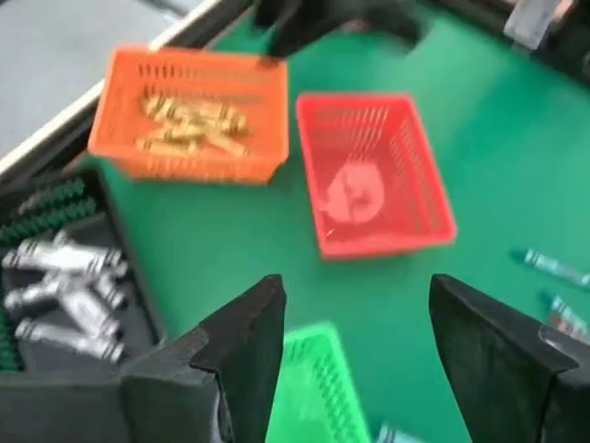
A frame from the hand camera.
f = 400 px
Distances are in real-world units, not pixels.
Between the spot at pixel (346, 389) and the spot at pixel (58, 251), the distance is 23.7 centimeters.
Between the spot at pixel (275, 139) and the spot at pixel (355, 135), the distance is 8.5 centimeters.
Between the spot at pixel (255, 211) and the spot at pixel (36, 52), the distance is 146.6 centimeters.
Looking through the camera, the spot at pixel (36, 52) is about 142.2 centimeters away.
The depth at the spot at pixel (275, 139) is 37.6 centimeters.
